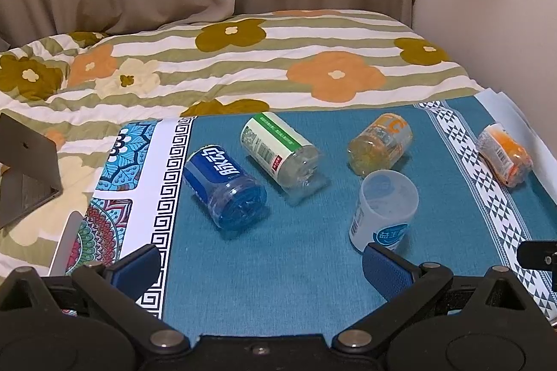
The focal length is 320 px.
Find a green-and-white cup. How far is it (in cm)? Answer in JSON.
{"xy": [278, 150], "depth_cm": 35.8}
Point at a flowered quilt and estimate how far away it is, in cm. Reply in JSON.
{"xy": [225, 62], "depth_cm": 98.6}
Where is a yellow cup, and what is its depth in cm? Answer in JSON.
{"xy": [380, 143], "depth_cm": 35.5}
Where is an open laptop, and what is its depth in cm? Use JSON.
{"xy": [24, 169], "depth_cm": 59.0}
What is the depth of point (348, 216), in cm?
36.1
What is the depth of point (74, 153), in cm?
77.1
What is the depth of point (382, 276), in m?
0.120
